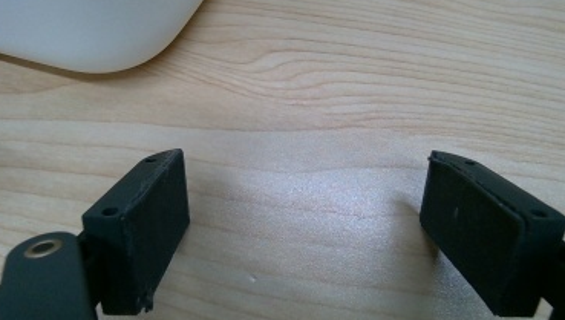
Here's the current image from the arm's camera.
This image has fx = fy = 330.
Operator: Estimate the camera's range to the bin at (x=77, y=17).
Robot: The depth of the bin at (x=77, y=17) is 9.2 centimeters.
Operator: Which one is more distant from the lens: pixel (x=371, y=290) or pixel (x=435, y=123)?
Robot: Of pixel (x=371, y=290) and pixel (x=435, y=123), the more remote from the camera is pixel (x=435, y=123).
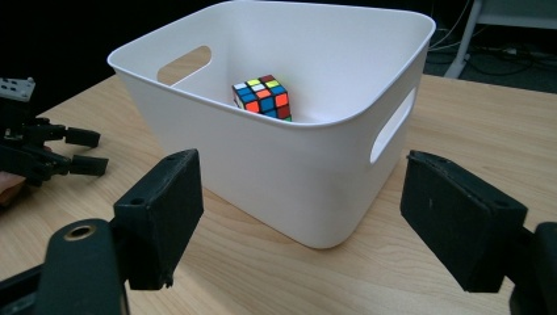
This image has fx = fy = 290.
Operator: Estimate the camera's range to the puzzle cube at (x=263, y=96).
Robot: The depth of the puzzle cube at (x=263, y=96) is 33.9 centimeters.
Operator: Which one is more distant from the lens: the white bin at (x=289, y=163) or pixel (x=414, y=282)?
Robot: Of the white bin at (x=289, y=163) and pixel (x=414, y=282), the more remote from the camera is pixel (x=414, y=282).
